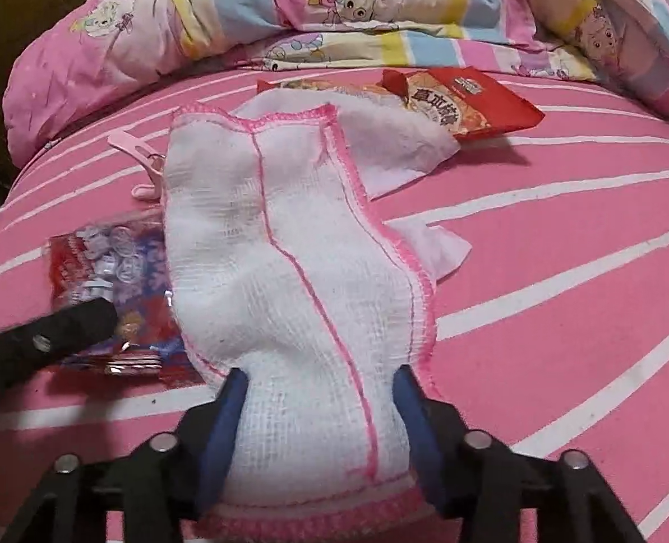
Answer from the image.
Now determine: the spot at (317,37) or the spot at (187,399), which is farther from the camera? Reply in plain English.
The spot at (317,37), I'd say.
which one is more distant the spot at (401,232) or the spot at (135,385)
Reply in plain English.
Probably the spot at (401,232).
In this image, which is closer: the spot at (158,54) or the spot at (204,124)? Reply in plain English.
The spot at (204,124) is nearer.
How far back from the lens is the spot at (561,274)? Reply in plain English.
It's roughly 0.152 m from the lens.
